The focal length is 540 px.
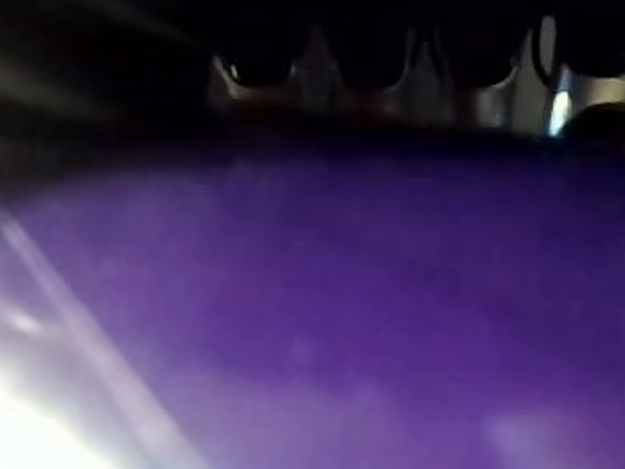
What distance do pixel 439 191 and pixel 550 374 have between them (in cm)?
3.2

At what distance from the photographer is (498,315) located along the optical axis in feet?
0.22

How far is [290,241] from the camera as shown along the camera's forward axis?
0.260ft

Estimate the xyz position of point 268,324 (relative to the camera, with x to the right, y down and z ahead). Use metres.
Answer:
(-0.006, 0.012, 0.073)

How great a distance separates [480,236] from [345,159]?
2.4 cm

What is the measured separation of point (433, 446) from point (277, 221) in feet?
0.13

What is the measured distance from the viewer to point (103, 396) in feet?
0.25

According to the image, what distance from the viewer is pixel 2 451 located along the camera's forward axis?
82mm

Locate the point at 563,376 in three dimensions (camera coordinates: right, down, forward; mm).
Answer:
(31, 17, 62)

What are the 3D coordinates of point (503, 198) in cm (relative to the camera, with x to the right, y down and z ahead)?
(2.8, -0.5, 7.8)

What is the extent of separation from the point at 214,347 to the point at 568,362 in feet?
0.15

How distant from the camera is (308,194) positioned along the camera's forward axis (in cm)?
8.3

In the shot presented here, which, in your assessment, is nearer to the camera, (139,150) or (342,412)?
(342,412)

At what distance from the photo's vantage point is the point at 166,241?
85mm

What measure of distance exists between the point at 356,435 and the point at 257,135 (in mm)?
50

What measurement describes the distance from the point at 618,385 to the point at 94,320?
0.07 metres

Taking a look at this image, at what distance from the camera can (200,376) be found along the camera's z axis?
0.07 metres

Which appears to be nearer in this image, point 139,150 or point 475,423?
point 475,423

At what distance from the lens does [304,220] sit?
0.265 ft

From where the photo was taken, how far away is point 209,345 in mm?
73
